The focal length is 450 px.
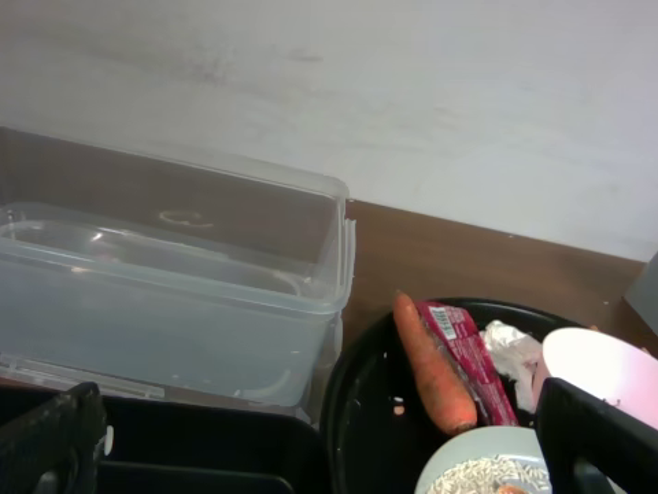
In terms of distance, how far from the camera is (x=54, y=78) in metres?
0.562

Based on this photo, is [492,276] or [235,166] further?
[492,276]

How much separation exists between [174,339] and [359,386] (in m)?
0.141

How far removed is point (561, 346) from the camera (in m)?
0.360

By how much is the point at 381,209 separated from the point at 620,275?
1.123 ft

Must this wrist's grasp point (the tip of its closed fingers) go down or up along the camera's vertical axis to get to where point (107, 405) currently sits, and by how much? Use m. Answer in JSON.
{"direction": "down", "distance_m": 0.048}

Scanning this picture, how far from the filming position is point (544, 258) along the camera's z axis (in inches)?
23.77

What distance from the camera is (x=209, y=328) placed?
245 millimetres

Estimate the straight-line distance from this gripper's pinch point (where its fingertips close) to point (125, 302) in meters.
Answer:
0.181

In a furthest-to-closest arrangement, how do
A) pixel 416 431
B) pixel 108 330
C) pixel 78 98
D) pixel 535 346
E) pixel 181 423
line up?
pixel 78 98 → pixel 535 346 → pixel 416 431 → pixel 108 330 → pixel 181 423

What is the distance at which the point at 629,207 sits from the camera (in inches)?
24.97

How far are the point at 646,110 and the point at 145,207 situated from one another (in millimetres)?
612

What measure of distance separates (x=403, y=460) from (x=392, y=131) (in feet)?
1.383

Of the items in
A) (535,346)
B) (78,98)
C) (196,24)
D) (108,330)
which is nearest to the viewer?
(108,330)

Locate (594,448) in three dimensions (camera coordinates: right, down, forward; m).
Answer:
(0.046, 0.035, 0.077)

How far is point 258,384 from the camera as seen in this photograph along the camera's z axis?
27.7cm

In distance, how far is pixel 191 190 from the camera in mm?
400

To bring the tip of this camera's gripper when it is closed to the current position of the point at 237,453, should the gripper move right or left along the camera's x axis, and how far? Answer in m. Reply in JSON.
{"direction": "left", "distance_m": 0.049}

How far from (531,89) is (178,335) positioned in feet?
1.703

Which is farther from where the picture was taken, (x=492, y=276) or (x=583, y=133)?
(x=583, y=133)

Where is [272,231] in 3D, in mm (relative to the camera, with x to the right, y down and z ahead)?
(-54, -15, 417)

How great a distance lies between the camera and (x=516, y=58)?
54.0 cm

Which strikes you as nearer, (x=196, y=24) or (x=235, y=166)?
(x=235, y=166)

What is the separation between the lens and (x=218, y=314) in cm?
23.7

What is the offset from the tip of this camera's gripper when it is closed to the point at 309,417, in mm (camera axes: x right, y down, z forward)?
(-11, 78, 195)

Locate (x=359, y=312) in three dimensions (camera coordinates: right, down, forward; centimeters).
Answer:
(2.8, 6.0, 40.8)

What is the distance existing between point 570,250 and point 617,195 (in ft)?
0.318
